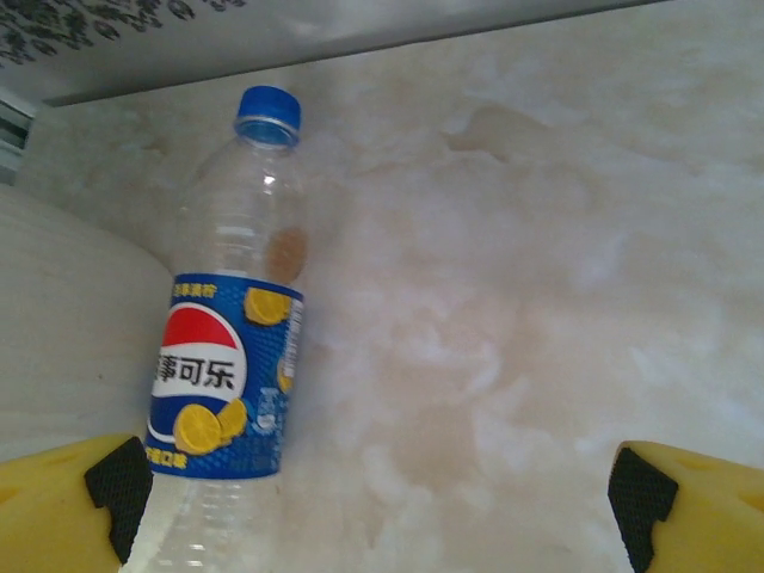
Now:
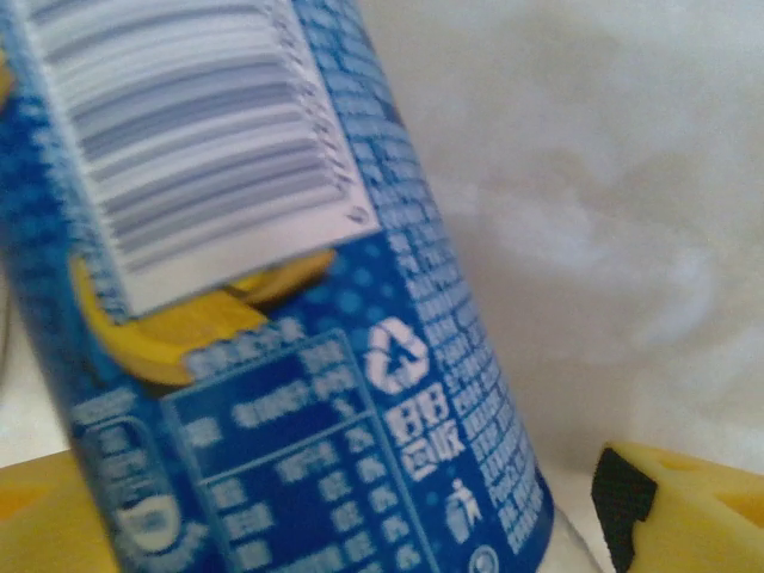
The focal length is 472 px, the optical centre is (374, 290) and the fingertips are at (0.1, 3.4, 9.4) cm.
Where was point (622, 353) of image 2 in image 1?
[463, 398]
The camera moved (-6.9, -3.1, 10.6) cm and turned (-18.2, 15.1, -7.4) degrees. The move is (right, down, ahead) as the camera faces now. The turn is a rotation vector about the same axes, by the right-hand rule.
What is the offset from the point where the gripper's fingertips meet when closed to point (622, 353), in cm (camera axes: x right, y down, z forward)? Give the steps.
In image 1: (463, 398)
Lens distortion: small
Without the rotation = (463, 398) rotated by (18.2, -15.1, 7.4) degrees = (332, 247)
Shift in x = 332 - 622 = -290 px
Pixels from centre = 332 - 374 = -42 px
Depth = (focal length * move right - pixels from centre * move ahead) / shift = (472 * (-6.9) - (-42) * 10.6) / (-290) = (-3256.8 - (-445.2)) / (-290) = -2811.6 / (-290) = 9.7 cm
Right of the camera = (x - centre x) * depth / focal length = (622 - 374) * 9.7 / 472 = 5.1 cm
Down from the camera = (y - centre y) * depth / focal length = (353 - 290) * 9.7 / 472 = 1.3 cm
From the fingertips = (right, down, depth) - fingertips = (5.1, 1.3, 9.7) - (0.1, 3.4, 9.4) = (5.0, -2.1, 0.3) cm
Is that point where the fingertips would close? no
